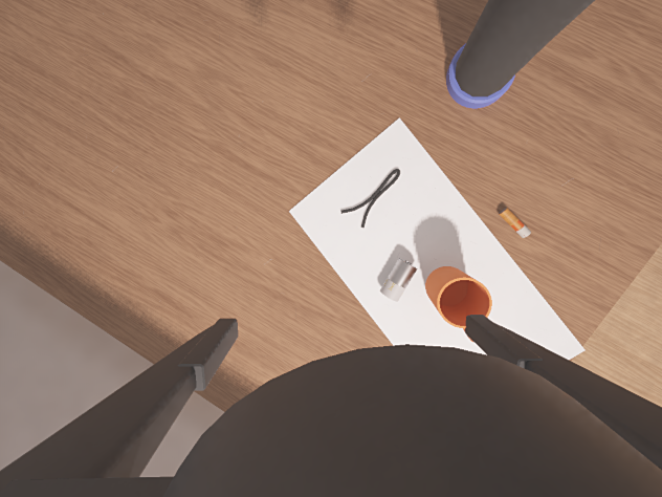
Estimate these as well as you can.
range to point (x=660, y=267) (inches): 48.5
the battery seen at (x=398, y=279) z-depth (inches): 17.5
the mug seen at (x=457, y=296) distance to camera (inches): 18.2
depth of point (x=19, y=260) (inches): 23.5
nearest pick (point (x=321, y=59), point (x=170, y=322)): point (x=321, y=59)
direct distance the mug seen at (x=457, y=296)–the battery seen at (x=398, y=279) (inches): 4.0
